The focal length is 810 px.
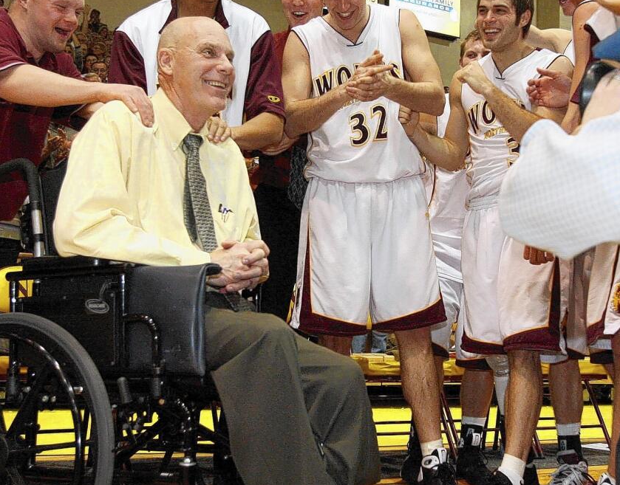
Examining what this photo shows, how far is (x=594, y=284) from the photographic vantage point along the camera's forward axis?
2857 mm

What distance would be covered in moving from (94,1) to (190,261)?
10.8 m

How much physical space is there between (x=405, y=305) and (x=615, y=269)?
806mm

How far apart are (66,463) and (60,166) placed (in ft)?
4.88

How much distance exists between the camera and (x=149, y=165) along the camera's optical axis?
2.38 meters

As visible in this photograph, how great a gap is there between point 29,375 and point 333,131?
1.65m

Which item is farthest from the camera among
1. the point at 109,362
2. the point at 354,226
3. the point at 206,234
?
the point at 354,226

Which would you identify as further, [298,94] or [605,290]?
[298,94]

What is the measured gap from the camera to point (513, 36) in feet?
11.3

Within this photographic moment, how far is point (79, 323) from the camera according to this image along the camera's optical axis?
2.06 m

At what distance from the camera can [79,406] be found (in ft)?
6.46

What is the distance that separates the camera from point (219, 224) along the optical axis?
2.54 m

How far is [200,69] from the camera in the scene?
2.55m

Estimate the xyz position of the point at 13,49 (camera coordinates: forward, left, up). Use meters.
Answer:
(2.53, 0.92, 0.60)

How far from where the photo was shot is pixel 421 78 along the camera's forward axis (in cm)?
336

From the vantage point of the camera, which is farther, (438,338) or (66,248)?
(438,338)

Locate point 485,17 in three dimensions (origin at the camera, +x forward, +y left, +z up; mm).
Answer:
(3390, -739, 951)

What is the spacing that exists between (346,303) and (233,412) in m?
1.36

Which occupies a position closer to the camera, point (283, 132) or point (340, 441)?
point (340, 441)

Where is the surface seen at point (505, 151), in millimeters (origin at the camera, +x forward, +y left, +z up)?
(3308, -806, 374)

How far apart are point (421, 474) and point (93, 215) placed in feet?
5.25

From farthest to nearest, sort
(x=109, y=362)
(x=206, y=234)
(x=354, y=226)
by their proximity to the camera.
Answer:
(x=354, y=226) > (x=206, y=234) > (x=109, y=362)

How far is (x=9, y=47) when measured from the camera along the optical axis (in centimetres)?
249
